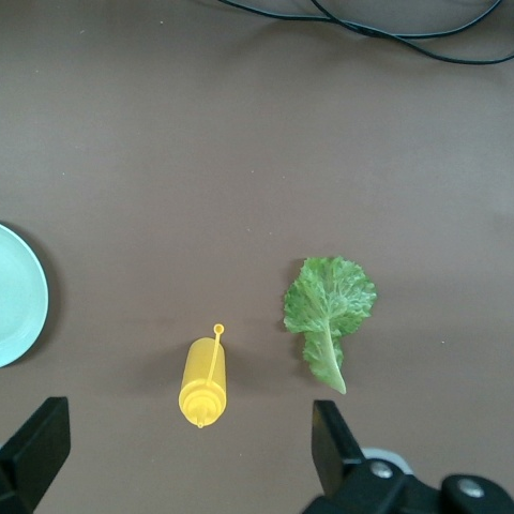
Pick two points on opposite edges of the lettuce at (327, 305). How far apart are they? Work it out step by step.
Actual size ≈ 14.2 cm
Edge pixels: (309, 363), (343, 258)
Apparent size = √((343 - 309)² + (363 - 258)²) = 110 px
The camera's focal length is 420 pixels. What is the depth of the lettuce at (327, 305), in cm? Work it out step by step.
Distance = focal length · actual size / apparent size = 420 · 14.2 / 110 = 54.2 cm
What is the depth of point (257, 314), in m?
0.547
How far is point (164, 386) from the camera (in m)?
0.557
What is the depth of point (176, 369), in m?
0.555
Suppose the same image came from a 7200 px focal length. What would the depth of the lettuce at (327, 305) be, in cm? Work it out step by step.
Distance = focal length · actual size / apparent size = 7200 · 14.2 / 110 = 929.5 cm
